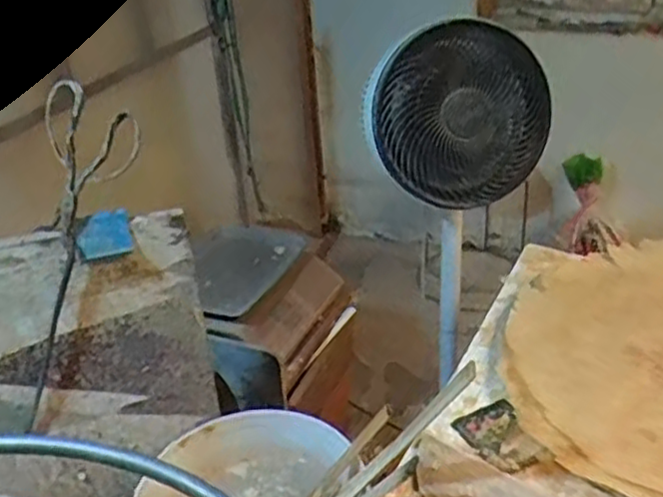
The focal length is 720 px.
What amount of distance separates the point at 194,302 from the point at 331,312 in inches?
21.60

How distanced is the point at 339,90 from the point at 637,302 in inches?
64.00

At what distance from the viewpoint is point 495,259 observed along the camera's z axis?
264.3 centimetres

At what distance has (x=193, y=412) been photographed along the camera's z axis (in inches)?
41.41

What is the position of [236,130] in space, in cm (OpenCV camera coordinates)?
(-25.6, -31.9, 195.8)

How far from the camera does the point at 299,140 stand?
108.04 inches

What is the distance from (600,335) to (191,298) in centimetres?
61.9

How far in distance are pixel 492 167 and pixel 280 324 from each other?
554 millimetres

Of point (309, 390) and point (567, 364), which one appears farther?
point (309, 390)

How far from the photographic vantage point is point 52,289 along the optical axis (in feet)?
3.053

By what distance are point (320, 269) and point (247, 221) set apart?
18.56 inches

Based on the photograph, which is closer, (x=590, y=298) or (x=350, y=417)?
(x=590, y=298)

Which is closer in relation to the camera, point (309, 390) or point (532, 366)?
point (532, 366)

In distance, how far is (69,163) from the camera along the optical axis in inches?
34.97

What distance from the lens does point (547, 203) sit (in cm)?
238.9

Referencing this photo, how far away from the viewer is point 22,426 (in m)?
0.991

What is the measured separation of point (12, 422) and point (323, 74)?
186.9cm

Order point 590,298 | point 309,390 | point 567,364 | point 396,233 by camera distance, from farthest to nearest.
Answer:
point 396,233 → point 309,390 → point 590,298 → point 567,364

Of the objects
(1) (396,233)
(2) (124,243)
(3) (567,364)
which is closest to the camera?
(2) (124,243)

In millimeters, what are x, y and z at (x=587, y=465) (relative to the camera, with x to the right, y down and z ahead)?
(314, 266, 866)

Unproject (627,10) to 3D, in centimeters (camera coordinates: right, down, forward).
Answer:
(103.4, -83.3, 245.9)

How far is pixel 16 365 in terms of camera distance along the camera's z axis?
0.956 metres

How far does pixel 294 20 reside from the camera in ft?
8.451
